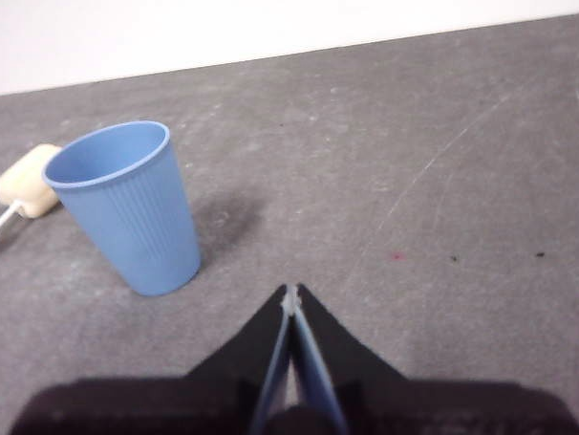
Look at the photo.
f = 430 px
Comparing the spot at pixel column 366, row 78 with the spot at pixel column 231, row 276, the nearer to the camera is the spot at pixel column 231, row 276.
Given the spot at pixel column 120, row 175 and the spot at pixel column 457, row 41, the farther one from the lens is the spot at pixel column 457, row 41.
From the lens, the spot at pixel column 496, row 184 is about 34 cm away.
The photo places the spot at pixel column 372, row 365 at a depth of 8 cm.
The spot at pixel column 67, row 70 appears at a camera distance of 82 cm.
